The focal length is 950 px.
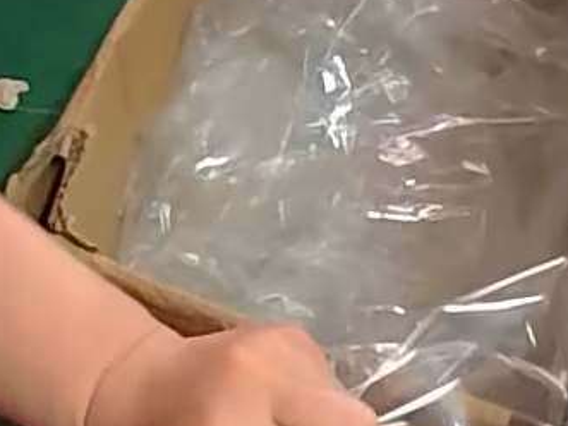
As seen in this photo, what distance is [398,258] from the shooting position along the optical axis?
67.3cm

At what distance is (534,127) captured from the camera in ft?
2.02

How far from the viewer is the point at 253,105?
0.68m

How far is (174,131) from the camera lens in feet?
2.25

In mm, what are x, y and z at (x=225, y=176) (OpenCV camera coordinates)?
(-38, -26, 648)

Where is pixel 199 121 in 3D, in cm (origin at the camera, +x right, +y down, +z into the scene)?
(-5.9, -6.6, 68.1)

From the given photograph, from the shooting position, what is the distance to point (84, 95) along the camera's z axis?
581mm

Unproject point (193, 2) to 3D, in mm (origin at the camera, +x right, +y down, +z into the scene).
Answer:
(-67, -156, 700)

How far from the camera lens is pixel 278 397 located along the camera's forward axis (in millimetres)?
313

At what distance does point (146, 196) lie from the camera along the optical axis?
0.70 metres

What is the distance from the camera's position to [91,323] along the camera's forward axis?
1.221 ft

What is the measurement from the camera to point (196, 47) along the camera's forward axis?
28.37 inches
